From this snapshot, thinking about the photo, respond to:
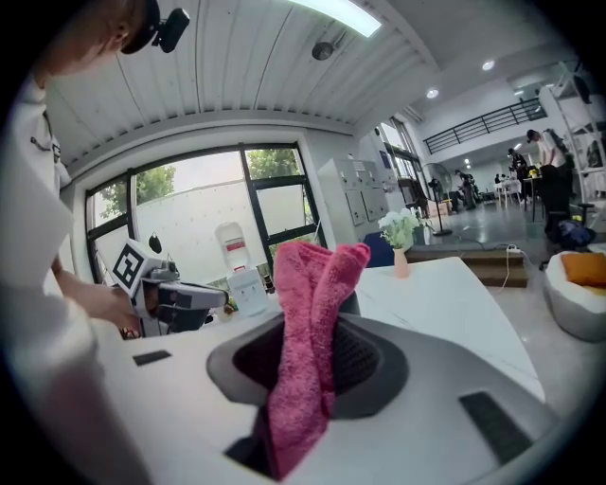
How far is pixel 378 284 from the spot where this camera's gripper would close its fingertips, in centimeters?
58.7

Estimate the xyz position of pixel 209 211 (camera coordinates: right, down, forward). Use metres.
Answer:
(-1.314, -0.386, 1.665)

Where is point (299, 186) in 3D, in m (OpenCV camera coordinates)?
(-0.144, -0.909, 2.288)

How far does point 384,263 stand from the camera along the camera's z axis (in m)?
1.503

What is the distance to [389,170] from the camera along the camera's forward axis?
9.914ft

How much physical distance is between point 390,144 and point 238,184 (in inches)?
188.34

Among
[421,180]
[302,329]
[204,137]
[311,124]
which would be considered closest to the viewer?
[302,329]

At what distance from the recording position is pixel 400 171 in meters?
3.766

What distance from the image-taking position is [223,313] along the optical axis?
1.330 metres

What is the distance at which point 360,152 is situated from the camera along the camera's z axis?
2.572 m

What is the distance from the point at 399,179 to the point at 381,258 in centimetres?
286.9

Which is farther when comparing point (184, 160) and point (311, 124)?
point (311, 124)

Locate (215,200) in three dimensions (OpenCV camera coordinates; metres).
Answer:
(-1.261, -0.547, 1.702)

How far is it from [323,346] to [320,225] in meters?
2.272

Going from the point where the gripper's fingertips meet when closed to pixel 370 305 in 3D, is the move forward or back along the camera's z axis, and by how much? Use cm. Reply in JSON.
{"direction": "forward", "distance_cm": 34.8}

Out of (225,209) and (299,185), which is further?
(299,185)

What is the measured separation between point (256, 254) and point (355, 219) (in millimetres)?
1393

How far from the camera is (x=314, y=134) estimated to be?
210.5 cm

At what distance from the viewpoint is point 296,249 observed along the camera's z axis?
0.110 m

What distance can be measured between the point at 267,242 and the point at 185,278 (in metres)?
1.207

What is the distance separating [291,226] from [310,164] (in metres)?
1.035

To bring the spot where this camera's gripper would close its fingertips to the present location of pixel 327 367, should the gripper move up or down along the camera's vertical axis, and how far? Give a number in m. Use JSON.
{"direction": "down", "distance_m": 0.029}

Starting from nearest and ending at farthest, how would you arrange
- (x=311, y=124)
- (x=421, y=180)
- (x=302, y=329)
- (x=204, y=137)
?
(x=302, y=329), (x=204, y=137), (x=311, y=124), (x=421, y=180)

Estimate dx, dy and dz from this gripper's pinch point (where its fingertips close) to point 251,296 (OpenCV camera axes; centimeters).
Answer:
(-54.5, 49.3, 117.2)

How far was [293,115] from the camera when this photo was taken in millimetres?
1824

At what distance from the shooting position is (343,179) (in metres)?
1.691

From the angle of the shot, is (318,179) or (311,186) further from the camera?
(311,186)
